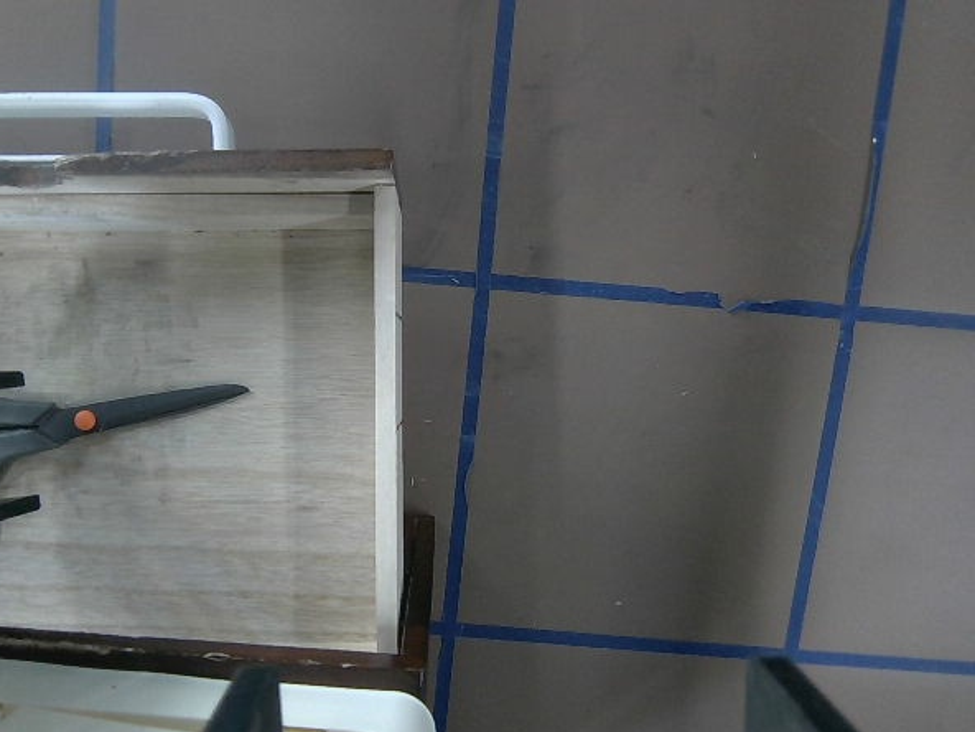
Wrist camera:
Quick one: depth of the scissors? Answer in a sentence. Its depth is about 36.5 cm.
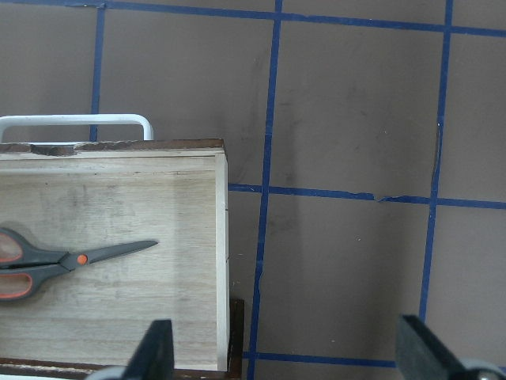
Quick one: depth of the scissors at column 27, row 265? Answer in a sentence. Its depth is about 38.2 cm.
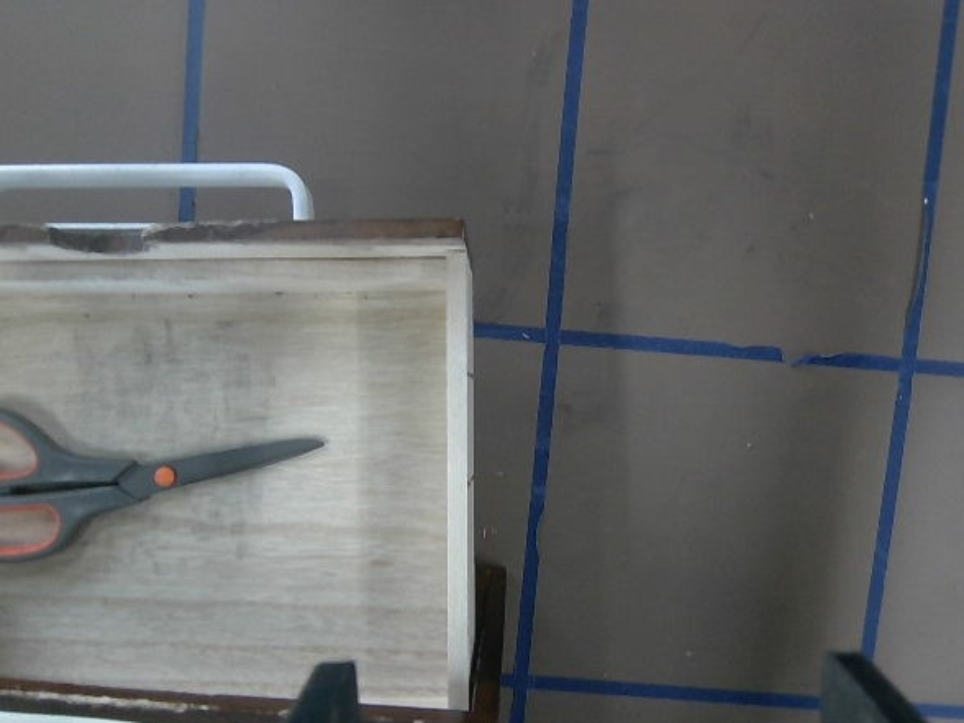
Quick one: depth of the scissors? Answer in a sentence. Its depth is about 37.0 cm.
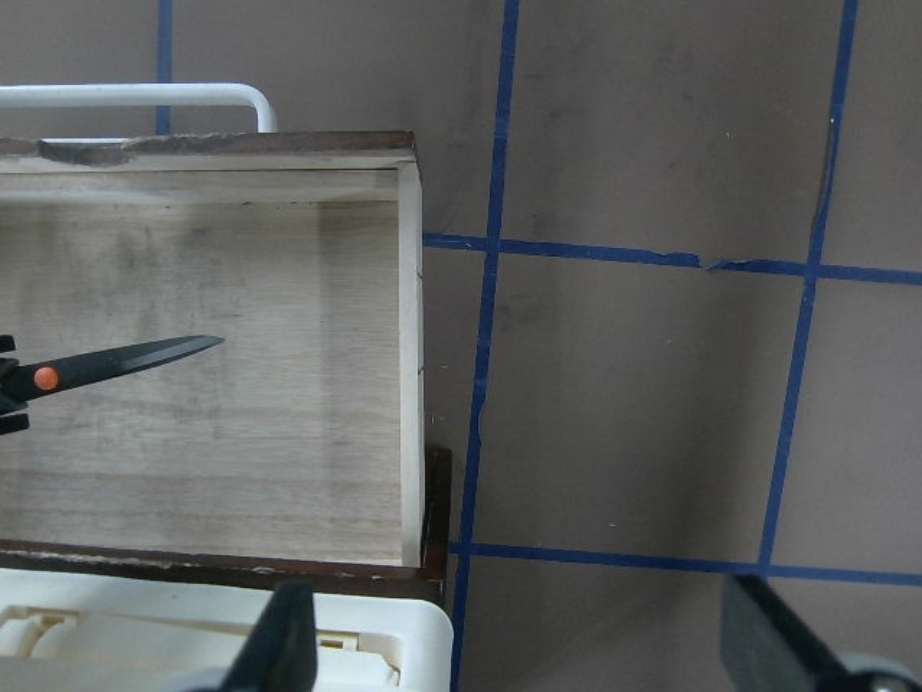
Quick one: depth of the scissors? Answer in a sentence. Its depth is about 31.6 cm.
